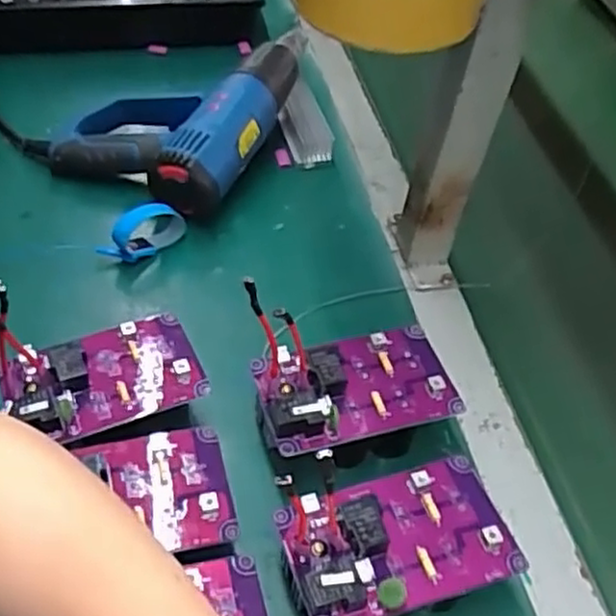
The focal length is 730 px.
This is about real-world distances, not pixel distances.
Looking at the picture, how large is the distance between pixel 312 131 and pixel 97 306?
29.6cm

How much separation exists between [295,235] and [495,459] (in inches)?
11.09

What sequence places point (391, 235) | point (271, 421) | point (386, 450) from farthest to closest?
point (391, 235), point (386, 450), point (271, 421)

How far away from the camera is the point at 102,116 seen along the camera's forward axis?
760mm

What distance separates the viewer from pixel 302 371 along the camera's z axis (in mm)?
520

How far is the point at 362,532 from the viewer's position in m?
0.444

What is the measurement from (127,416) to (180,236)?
0.240m

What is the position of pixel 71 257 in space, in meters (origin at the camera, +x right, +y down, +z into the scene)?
(-0.215, -0.046, 0.649)

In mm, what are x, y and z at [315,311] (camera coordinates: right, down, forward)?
(6, 3, 650)

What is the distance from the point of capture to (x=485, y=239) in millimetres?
729

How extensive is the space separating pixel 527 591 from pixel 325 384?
0.191m

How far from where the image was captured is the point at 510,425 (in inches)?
23.33

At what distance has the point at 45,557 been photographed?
0.836ft

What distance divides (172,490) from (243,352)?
0.583 feet

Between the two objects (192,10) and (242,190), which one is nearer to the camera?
(242,190)

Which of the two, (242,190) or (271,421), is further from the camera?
(242,190)

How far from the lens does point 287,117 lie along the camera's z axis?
0.813 metres

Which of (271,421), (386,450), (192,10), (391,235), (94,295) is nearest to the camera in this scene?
(271,421)

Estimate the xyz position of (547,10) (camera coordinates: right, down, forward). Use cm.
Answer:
(35.3, -44.2, 112.8)

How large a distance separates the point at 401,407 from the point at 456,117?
0.225 meters

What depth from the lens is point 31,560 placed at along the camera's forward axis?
254 millimetres

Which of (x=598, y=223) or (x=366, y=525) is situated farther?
(x=598, y=223)

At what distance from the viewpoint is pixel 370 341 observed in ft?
1.836
